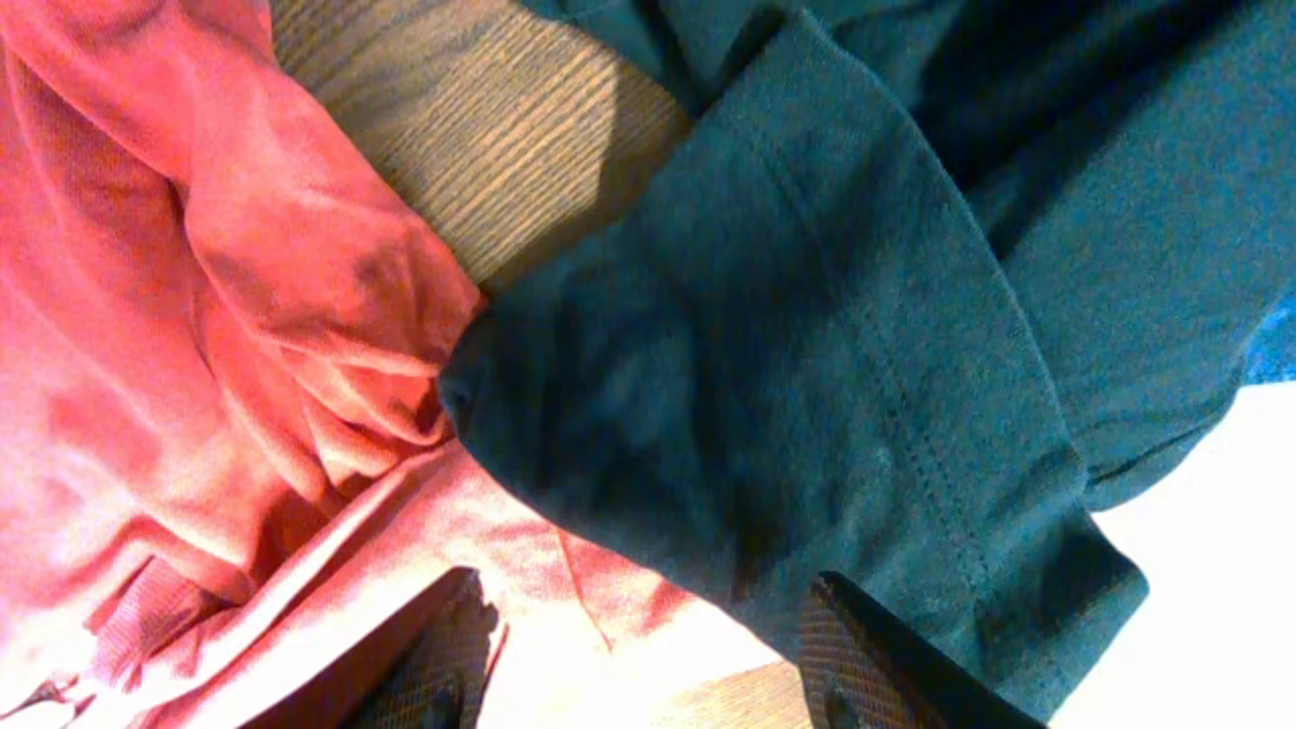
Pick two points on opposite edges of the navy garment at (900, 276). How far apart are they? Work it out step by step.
Physical size ≈ 15.3 cm
Edge pixels: (654, 182), (1229, 402)
Size in pixels = √((1229 − 654)² + (402 − 182)²) = 616 px
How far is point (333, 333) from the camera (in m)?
0.18
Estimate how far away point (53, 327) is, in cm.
19.1
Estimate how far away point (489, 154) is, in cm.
16.8
